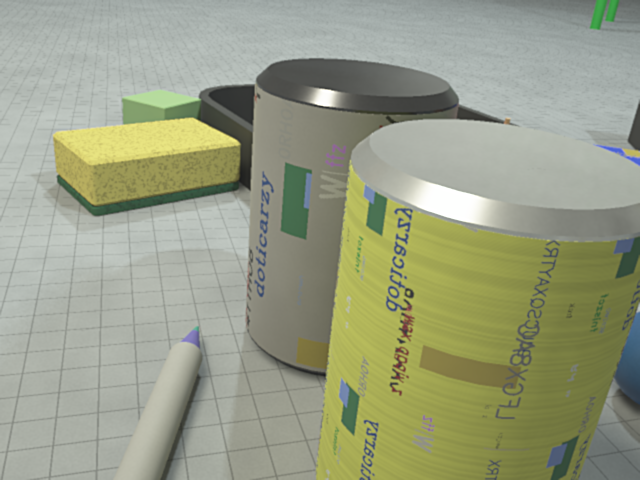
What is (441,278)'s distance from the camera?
12.9 cm

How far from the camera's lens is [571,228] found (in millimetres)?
121

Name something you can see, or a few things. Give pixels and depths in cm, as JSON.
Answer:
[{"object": "sponge", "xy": [145, 164], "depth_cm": 36.8}]

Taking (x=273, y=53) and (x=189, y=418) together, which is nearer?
(x=189, y=418)

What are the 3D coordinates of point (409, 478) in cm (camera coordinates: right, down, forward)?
(2.1, 5.7, 15.2)

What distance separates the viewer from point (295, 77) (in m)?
0.22

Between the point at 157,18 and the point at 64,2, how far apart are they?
244mm

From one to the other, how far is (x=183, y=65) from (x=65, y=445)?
0.66 meters

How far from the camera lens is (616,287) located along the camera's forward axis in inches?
5.11

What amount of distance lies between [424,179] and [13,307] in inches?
8.35

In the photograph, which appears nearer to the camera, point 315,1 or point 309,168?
point 309,168

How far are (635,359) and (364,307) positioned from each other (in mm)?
138

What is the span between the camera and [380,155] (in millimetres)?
143

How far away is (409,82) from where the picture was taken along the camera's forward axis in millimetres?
226

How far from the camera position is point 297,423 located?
22.2 cm

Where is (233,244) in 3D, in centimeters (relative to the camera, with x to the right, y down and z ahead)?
(-4.7, 0.2, 34.6)

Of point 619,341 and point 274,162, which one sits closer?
point 619,341

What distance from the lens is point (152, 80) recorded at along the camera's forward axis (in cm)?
69.6
